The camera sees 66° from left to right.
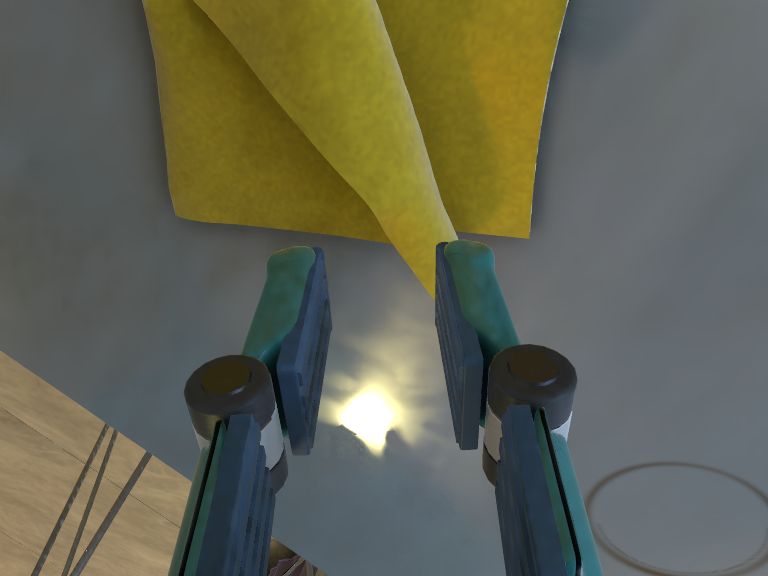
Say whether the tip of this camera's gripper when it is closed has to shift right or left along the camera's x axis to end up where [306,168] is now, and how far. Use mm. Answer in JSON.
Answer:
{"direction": "left", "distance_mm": 24}

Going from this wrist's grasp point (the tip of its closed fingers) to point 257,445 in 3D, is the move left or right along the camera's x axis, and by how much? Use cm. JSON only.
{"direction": "left", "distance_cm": 2.0}

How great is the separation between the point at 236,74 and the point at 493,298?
0.355ft

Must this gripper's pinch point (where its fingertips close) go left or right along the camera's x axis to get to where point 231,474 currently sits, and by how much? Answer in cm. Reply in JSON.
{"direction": "left", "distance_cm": 2.2}

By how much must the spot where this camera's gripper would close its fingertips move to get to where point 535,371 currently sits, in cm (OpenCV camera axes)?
(2.6, 0.7, -3.6)

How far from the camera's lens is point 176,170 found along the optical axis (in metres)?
0.199

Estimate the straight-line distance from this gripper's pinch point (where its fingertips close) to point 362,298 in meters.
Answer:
0.085

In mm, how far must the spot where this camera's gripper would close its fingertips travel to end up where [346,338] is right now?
100

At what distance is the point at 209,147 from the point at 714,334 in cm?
17.1

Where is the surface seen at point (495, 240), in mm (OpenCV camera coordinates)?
(36, -15, 191)

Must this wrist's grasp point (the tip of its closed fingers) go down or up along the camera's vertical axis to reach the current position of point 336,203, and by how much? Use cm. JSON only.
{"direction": "up", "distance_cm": 3.5}

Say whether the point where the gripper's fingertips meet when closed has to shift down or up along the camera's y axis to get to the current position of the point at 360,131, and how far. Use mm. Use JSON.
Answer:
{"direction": "up", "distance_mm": 48}

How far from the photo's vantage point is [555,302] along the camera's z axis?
197 mm

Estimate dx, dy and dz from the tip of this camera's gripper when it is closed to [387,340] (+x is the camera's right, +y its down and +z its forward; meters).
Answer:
(0.002, 0.013, 0.092)

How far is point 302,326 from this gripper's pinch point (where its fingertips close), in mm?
26

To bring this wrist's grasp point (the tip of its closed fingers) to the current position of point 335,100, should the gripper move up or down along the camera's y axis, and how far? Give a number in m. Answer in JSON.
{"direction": "up", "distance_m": 0.055}

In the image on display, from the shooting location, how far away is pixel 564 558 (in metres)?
0.074

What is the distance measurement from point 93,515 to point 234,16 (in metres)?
1.957

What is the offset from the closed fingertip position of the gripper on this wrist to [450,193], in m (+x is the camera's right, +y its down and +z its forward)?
(0.021, -0.037, 0.045)

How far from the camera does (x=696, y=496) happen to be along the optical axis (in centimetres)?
22.4
